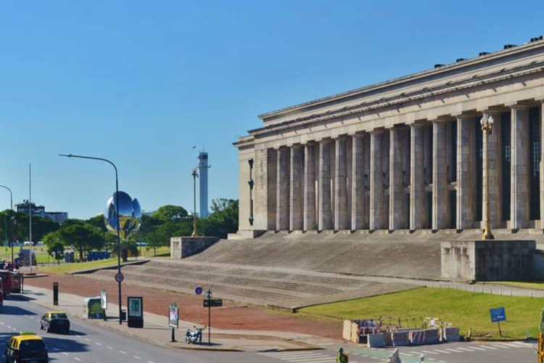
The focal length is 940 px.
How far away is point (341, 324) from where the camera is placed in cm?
6241

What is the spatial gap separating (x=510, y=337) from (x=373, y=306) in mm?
15916

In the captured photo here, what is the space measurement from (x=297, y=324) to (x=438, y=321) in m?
10.1

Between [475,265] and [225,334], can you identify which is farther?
[475,265]

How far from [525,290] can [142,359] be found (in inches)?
1239

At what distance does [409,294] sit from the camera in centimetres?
7100

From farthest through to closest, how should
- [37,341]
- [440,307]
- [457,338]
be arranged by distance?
[440,307] > [457,338] > [37,341]

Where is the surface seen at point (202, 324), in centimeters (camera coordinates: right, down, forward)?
(-486, 1000, 6588)

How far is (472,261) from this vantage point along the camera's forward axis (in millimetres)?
73125

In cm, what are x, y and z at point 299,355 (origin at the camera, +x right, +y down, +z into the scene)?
(145, 925, 5000)

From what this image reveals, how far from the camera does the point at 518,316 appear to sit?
190 ft

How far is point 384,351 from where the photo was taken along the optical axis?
51531 mm

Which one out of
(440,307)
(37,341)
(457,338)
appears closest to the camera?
(37,341)

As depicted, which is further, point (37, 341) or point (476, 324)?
point (476, 324)

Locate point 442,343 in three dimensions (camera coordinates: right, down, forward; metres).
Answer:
(9.68, 9.23, 53.44)

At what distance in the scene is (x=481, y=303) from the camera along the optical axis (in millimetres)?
63125

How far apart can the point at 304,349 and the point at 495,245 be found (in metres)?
27.0

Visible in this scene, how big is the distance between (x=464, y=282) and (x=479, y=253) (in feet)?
8.36

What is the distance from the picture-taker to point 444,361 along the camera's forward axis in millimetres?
46312

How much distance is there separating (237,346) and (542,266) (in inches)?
1199

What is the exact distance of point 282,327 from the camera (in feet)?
203

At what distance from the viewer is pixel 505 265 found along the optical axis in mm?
73625

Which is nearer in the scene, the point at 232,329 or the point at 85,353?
the point at 85,353
